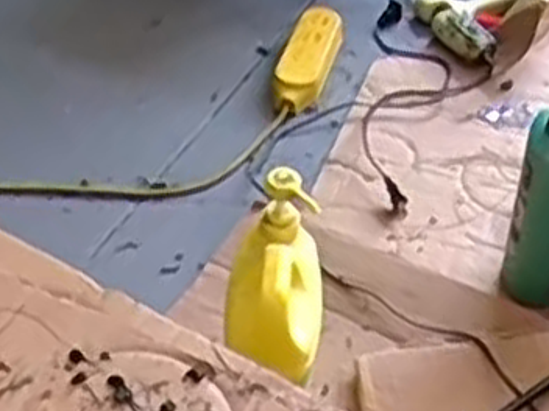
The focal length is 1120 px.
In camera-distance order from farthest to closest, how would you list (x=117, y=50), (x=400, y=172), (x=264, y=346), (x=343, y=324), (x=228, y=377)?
(x=117, y=50) → (x=400, y=172) → (x=343, y=324) → (x=264, y=346) → (x=228, y=377)

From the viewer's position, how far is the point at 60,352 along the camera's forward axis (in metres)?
0.628

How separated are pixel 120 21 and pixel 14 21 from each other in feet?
0.432

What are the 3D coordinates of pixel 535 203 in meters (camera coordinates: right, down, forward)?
(0.247, -0.002, 1.056)

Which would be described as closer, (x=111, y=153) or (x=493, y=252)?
(x=493, y=252)

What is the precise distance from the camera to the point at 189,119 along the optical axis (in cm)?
133.8

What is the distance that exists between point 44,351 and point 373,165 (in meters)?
0.691

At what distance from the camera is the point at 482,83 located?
4.589ft

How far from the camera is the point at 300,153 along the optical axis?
1.307 meters

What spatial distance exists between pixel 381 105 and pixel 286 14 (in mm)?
213

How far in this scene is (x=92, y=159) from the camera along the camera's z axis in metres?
1.307

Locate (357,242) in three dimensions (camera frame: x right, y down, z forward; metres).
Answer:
(0.088, 0.039, 1.176)

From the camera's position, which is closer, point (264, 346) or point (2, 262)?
point (2, 262)

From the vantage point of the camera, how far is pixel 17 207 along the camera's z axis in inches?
47.67

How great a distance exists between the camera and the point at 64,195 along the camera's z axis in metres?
1.228

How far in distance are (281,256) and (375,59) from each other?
631 millimetres

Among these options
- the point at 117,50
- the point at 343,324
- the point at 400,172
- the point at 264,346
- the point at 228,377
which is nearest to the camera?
the point at 228,377

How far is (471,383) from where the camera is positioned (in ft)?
3.368

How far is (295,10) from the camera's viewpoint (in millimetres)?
1490

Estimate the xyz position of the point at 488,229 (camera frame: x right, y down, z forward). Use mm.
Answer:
(233, 26, 1211)

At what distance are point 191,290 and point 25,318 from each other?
1.593 feet

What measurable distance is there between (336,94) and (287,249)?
0.535m

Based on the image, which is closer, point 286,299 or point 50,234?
point 286,299
